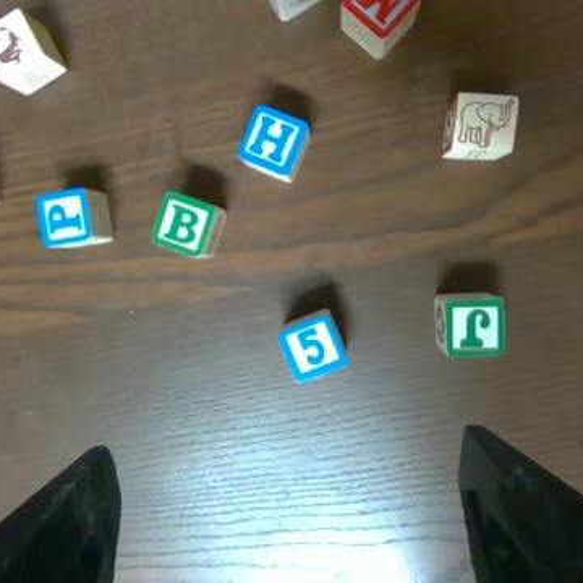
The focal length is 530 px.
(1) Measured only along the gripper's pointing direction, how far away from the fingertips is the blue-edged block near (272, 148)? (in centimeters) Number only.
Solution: 21.4
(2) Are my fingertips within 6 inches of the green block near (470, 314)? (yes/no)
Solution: No
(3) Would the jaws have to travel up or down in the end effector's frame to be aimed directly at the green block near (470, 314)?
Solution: down
